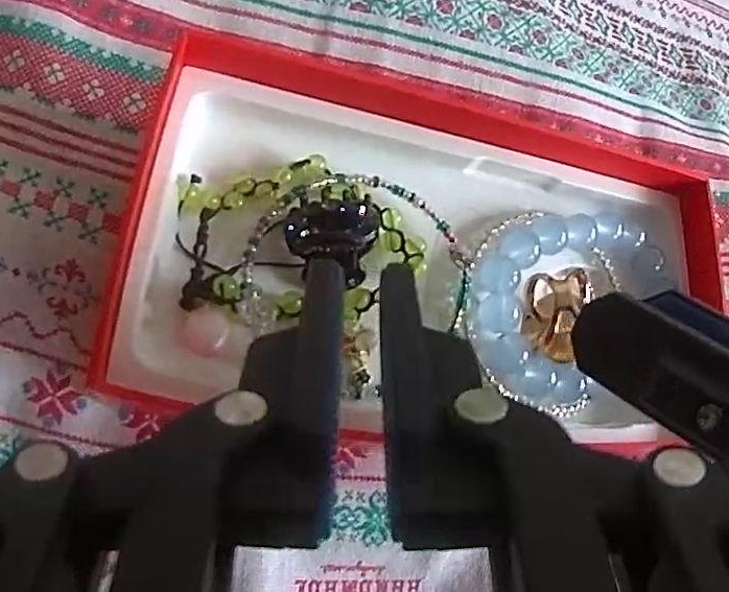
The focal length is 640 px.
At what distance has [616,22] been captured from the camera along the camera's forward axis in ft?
0.90

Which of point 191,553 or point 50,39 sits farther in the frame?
point 50,39

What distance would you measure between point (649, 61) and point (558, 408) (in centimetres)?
19.4

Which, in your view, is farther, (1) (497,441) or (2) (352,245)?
(2) (352,245)

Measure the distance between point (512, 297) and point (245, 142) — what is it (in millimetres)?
83

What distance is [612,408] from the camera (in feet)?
0.59

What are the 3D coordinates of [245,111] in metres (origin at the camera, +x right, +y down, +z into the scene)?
(-0.031, -0.048, 0.162)

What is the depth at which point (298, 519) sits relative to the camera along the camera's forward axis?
0.245 ft

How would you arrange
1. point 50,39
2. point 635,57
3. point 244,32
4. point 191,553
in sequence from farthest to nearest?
1. point 635,57
2. point 244,32
3. point 50,39
4. point 191,553

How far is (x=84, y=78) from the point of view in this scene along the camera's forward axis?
0.18m

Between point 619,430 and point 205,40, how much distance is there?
0.523 feet

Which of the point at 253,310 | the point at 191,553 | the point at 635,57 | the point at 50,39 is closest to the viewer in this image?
the point at 191,553

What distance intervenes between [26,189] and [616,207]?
182 mm

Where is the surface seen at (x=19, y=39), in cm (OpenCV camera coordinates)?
(-11.0, -7.5, 17.0)

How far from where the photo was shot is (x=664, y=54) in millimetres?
284

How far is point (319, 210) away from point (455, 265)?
0.134 ft

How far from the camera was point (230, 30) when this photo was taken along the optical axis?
0.20m

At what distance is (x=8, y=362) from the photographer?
0.16 metres

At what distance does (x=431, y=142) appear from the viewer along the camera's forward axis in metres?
0.18

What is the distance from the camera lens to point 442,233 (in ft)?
0.58

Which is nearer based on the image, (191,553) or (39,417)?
(191,553)

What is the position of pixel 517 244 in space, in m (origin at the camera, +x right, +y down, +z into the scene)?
(0.043, -0.014, 0.180)

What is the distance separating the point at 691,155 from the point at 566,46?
3.16 inches
